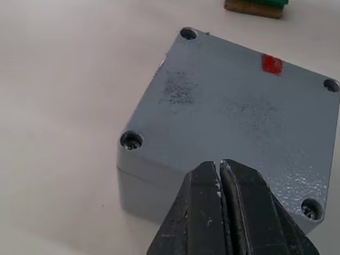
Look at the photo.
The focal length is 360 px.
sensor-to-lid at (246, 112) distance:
131 mm
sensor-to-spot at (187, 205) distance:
72 mm
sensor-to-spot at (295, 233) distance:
64 mm
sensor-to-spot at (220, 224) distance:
65 mm
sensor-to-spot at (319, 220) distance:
109 mm
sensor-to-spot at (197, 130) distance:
123 mm
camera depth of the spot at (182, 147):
119 mm
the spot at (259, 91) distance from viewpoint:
138 mm
